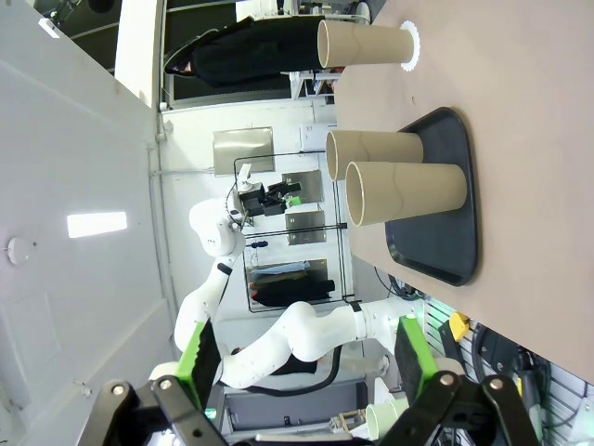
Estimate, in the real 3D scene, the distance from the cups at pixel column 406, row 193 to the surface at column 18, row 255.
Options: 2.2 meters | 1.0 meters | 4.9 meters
2.2 meters
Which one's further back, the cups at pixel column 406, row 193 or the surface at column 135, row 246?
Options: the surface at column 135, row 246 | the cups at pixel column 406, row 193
the surface at column 135, row 246
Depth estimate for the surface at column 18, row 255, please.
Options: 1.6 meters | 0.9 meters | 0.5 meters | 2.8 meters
1.6 meters
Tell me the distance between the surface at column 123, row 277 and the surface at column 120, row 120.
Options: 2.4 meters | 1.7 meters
1.7 meters
